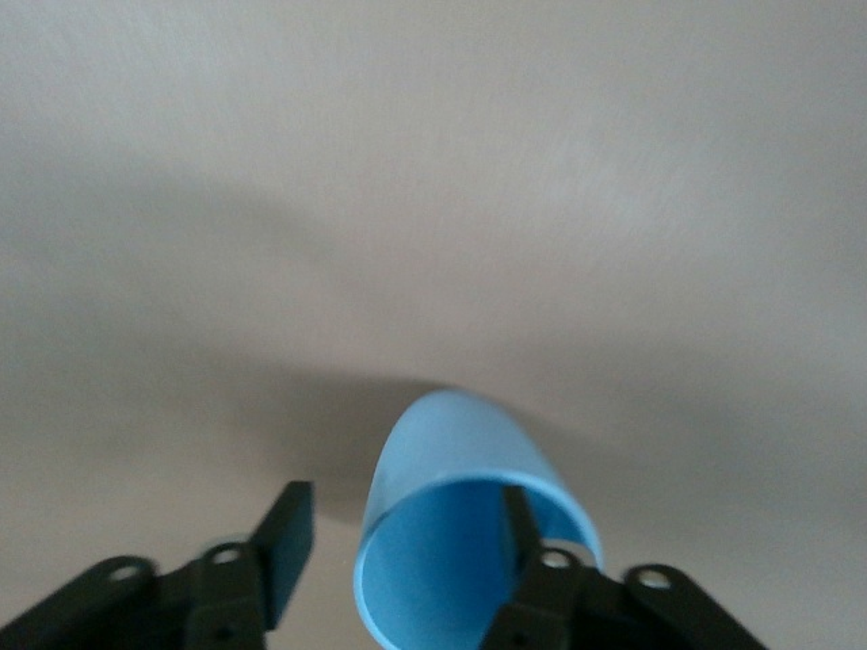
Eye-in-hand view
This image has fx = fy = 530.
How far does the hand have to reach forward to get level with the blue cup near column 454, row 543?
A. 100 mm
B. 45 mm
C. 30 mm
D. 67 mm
D
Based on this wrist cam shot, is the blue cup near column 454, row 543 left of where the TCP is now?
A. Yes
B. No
B
